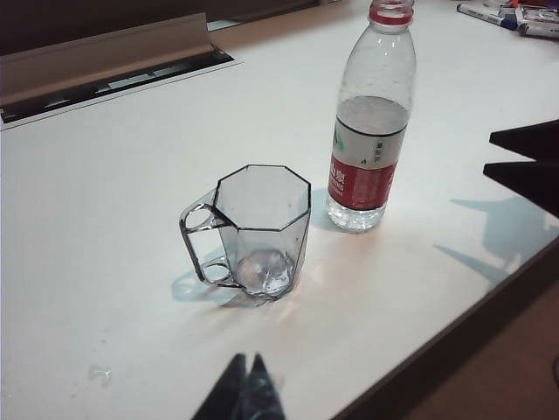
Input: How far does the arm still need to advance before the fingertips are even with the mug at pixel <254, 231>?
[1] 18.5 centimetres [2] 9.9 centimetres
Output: 1
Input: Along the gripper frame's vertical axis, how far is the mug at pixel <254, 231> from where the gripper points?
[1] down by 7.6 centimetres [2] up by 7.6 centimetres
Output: 1
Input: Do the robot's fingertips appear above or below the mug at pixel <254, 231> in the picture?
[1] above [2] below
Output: 2
